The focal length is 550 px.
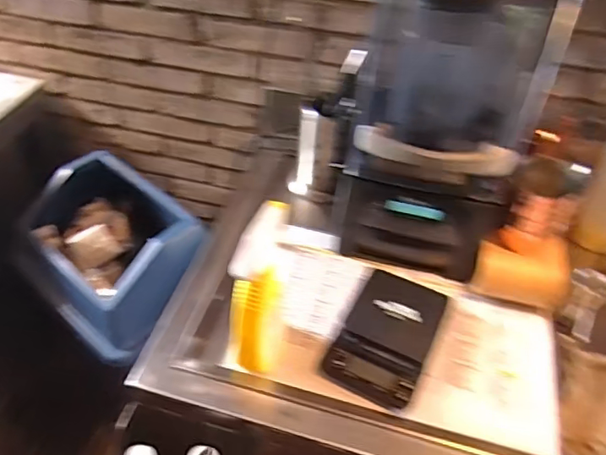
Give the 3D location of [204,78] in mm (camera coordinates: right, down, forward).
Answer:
(-202, -307, 1107)

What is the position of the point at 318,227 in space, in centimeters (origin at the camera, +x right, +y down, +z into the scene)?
(2.7, 0.1, 99.1)

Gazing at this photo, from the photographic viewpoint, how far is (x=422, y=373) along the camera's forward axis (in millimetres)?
713

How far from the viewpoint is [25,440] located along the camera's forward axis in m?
1.32

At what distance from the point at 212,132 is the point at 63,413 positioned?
2.737 ft

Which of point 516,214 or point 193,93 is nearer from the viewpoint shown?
point 516,214

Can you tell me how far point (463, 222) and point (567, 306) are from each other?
0.653ft

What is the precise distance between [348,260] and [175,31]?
1.866 ft

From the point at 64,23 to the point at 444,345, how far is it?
37.95 inches

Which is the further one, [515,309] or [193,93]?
[193,93]

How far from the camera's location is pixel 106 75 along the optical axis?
115.8cm

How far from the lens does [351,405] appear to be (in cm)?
69.2

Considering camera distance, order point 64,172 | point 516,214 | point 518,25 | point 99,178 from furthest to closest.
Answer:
1. point 99,178
2. point 64,172
3. point 516,214
4. point 518,25

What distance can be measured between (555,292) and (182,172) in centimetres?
84.3

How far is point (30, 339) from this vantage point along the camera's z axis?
51.95 inches

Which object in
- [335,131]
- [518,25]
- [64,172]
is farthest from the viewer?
[64,172]

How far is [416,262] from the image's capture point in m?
0.83

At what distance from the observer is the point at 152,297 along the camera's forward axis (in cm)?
97.4

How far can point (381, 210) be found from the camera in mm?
792

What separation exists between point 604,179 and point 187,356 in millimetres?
688

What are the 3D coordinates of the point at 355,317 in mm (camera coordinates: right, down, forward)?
(71, 123, 755)

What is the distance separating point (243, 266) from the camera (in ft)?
1.92

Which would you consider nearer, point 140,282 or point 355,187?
point 355,187
